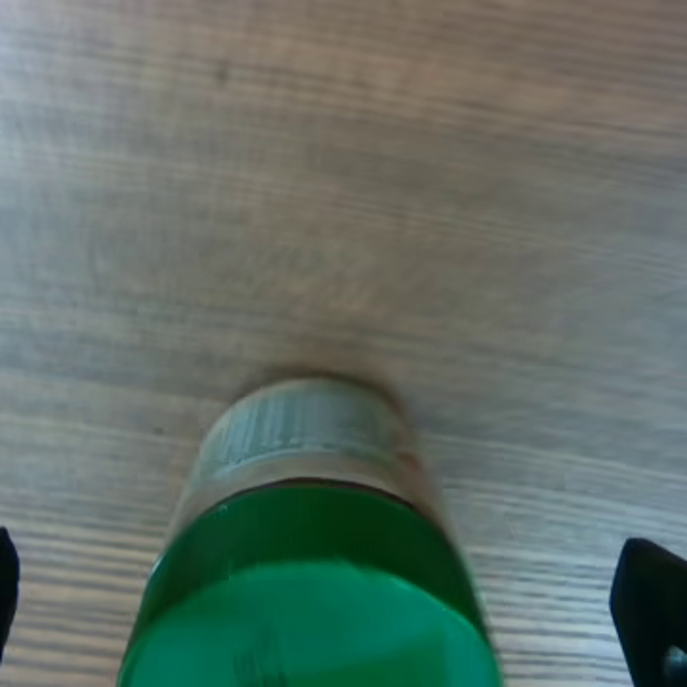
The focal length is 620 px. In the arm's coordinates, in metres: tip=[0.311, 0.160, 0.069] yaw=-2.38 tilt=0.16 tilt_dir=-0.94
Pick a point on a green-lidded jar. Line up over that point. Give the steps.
Green-lidded jar: pixel (310, 594)
Going straight down, the gripper lands at: (313, 568)
Gap right in the picture ≈ 0.000 m
Gap up in the picture ≈ -0.001 m
Picture right, in the arm's axes = (cos(yaw), sin(yaw)) = (cos(-2.38), sin(-2.38)) = (-0.724, -0.690)
Picture up, in the arm's axes = (-sin(yaw), cos(yaw)) = (0.690, -0.724)
Move = gap right * picture right + gap up * picture up = 0.000 * (-0.724, -0.690) + (-0.001) * (0.690, -0.724) = (-0.001, 0.001) m
New position = tip + move = (0.311, 0.160) + (-0.001, 0.001) = (0.310, 0.161) m
Length of the move = sqrt((-0.001)^2 + 0.001^2) = 0.001 m
Lined up before moving (within 0.02 m)? 0.001 < 0.02, so yes
